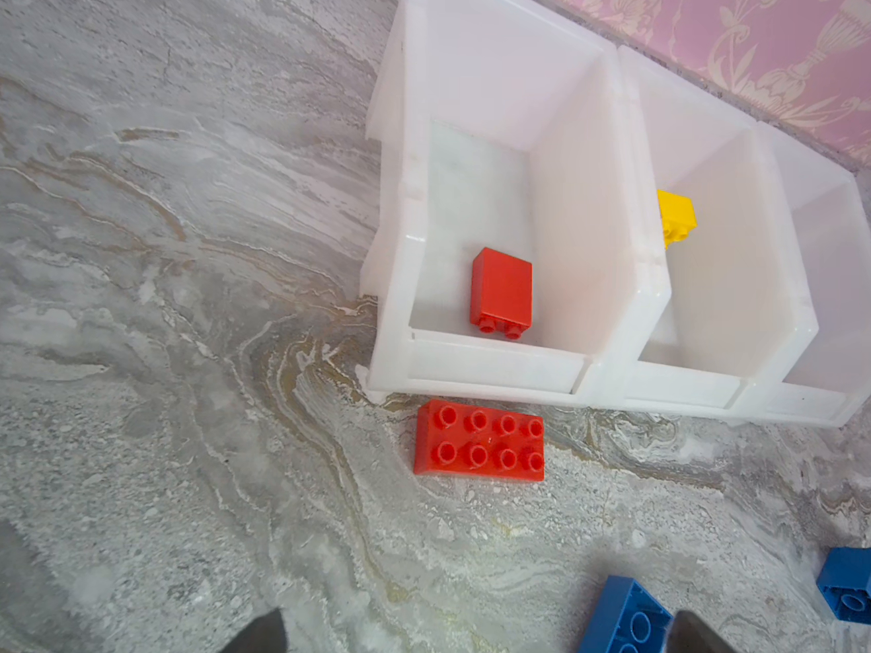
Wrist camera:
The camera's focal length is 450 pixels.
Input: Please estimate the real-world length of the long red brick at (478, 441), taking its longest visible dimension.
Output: 0.067 m.
